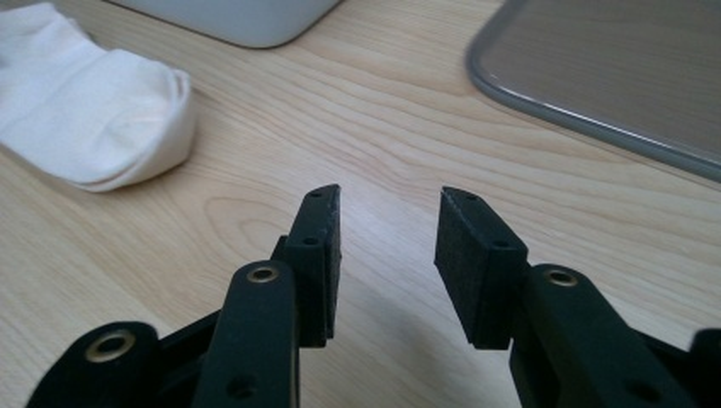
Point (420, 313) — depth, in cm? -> Around 12.8 cm.
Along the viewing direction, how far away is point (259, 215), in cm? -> About 15.6 cm.
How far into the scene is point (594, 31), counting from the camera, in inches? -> The depth is 8.3 in.
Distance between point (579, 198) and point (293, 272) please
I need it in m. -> Close to 0.131 m.
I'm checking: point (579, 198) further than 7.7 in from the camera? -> No
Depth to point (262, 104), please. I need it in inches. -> Point (262, 104) sits about 7.7 in away.
